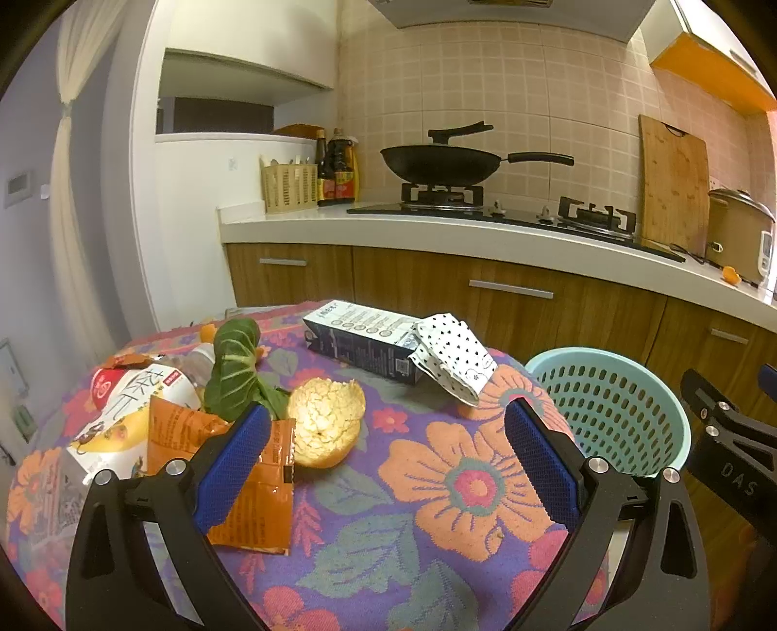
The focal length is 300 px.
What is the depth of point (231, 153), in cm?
63.6
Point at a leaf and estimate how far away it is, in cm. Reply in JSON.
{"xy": [233, 369], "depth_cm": 17.1}
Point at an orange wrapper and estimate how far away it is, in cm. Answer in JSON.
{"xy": [258, 481], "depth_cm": 12.8}
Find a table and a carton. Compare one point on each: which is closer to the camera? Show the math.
Table: pixel (437, 549), depth ~ 13.0 cm
Carton: pixel (362, 342), depth ~ 27.5 cm
Comparison: 13.0 < 27.5
Answer: table
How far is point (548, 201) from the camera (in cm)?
85.1
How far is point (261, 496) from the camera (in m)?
0.126
